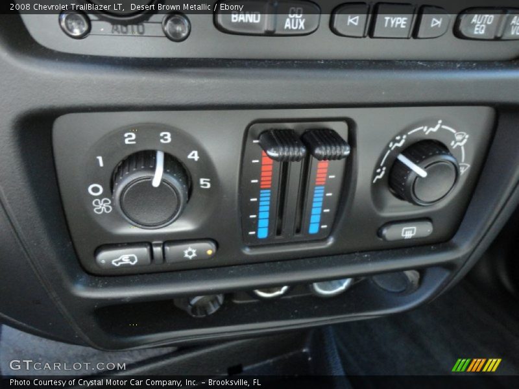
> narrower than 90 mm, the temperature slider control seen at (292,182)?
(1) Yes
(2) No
1
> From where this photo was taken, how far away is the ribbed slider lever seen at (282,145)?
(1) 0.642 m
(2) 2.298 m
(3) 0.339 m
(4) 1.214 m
3
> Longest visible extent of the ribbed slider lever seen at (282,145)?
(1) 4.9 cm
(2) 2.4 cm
2
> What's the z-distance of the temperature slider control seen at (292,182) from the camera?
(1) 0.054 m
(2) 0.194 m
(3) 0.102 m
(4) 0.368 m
4
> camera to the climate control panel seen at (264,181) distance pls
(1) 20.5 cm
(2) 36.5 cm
2
